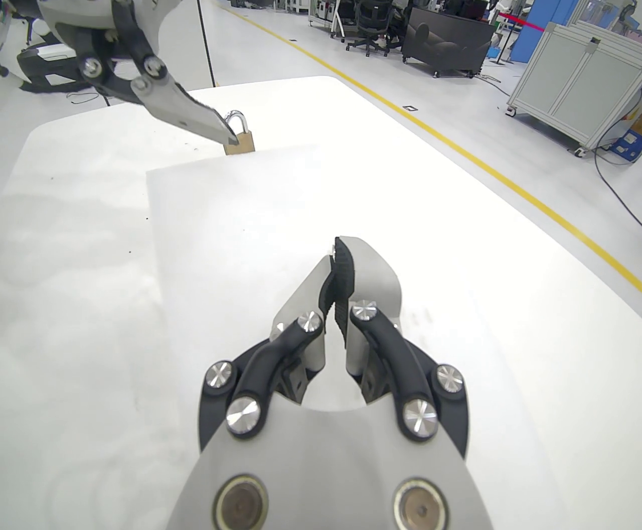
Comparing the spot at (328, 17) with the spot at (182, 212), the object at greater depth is the spot at (328, 17).
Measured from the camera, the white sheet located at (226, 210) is 27 cm away.
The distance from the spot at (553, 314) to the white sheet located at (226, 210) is 34 cm.
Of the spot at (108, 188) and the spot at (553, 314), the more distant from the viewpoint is the spot at (108, 188).
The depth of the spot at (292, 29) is 424 cm.
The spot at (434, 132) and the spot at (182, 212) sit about 228 cm from each other.
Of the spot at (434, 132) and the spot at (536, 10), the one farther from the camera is the spot at (536, 10).
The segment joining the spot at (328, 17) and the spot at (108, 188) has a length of 545 cm.
